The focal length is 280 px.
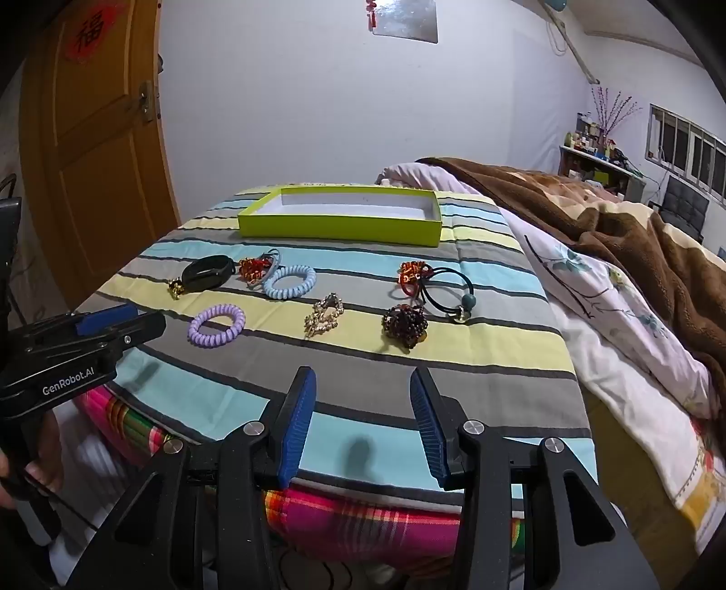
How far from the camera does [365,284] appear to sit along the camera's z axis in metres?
0.273

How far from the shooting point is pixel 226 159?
116.3 centimetres

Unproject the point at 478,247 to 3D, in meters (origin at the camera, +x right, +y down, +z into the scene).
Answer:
(0.148, -0.072, 0.324)

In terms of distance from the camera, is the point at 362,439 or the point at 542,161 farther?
the point at 542,161

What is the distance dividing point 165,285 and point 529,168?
2320 millimetres

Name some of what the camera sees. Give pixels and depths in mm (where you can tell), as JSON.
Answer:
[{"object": "black wristband", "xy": [208, 272], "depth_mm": 269}, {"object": "purple coil hair tie", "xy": [218, 325]}, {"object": "brown blanket", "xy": [613, 218]}, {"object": "wooden door", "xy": [91, 159]}, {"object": "dark beaded bracelet", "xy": [405, 325]}, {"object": "light blue coil tie", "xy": [289, 282]}]

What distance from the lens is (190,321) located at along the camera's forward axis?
9.04 inches

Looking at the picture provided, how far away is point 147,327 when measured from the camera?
0.481ft

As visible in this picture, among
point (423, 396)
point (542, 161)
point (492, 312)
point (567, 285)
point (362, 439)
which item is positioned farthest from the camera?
point (542, 161)

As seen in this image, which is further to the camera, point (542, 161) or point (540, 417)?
point (542, 161)

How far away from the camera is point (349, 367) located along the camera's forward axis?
191 mm

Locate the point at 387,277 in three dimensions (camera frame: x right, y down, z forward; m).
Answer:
(0.027, -0.027, 0.281)

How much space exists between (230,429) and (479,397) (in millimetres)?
160

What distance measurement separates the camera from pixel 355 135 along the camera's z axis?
4.208ft

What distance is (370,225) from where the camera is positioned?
0.331 meters

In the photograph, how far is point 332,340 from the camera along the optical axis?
8.37 inches

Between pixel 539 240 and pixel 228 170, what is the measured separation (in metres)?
1.391

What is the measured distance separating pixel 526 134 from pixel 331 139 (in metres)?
1.436
